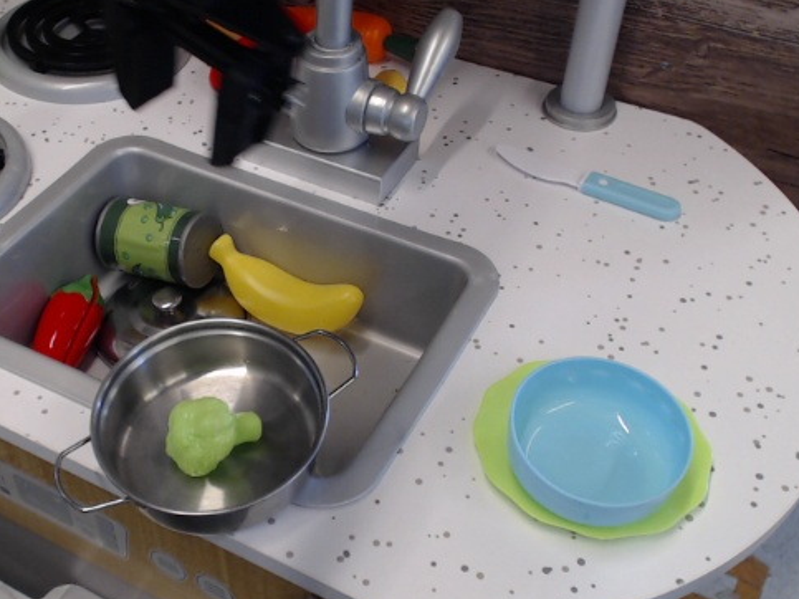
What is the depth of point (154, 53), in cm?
41.5
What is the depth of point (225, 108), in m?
0.379
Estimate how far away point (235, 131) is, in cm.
38.4
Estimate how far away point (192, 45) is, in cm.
38.6
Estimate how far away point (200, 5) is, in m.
0.361
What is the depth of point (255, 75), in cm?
36.6
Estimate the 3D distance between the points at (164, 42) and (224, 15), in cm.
6.2
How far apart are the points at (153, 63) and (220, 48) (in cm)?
5.1
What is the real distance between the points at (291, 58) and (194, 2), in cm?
4.2
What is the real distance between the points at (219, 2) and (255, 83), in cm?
3.1
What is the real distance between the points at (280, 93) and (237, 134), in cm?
2.7
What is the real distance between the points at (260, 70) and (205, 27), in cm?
3.5
